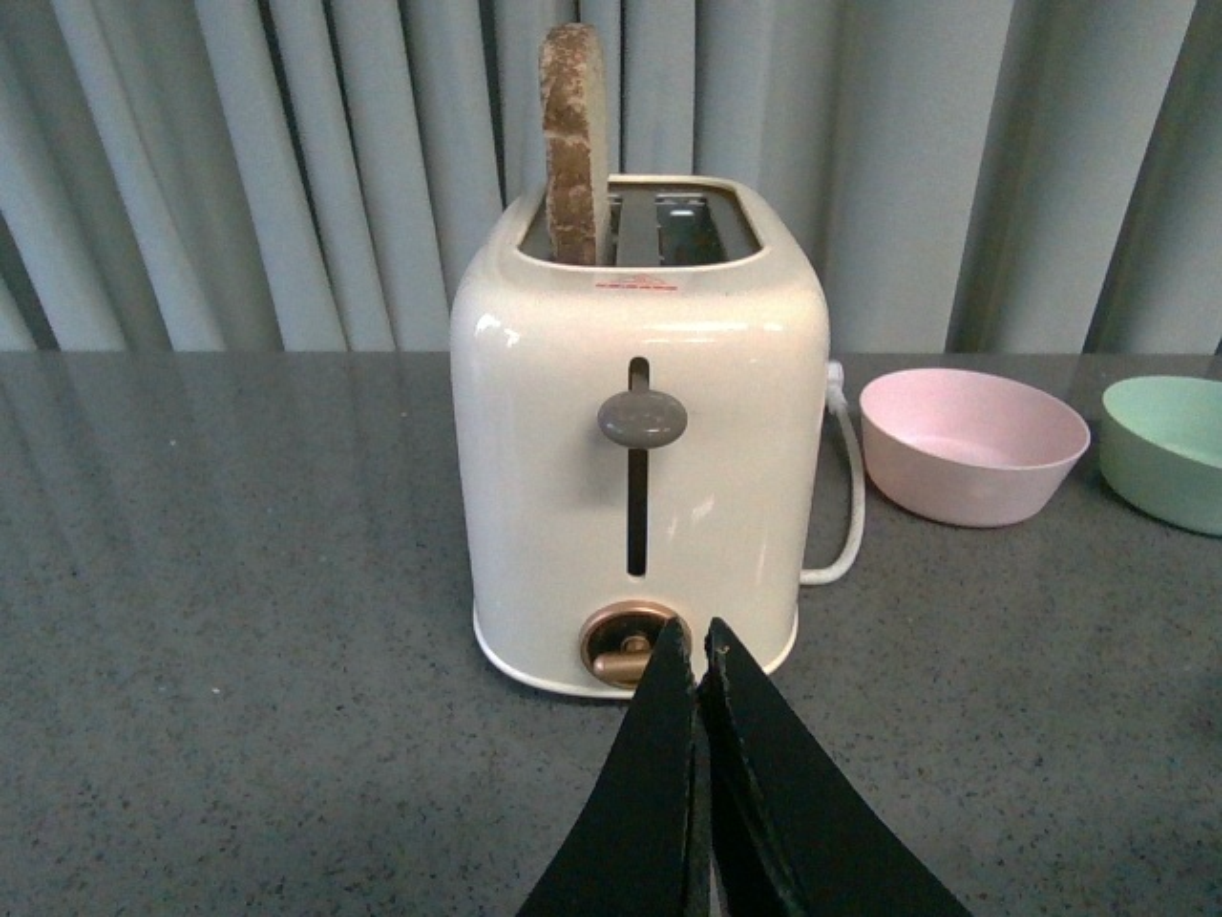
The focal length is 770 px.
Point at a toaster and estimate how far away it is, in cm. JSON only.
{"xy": [638, 396], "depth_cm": 20.5}
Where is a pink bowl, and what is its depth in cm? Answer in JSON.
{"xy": [957, 476], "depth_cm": 37.6}
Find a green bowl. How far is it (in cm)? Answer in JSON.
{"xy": [1156, 459], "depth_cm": 38.9}
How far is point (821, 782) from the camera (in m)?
0.069
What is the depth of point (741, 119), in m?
0.503
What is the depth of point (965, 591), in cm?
35.6
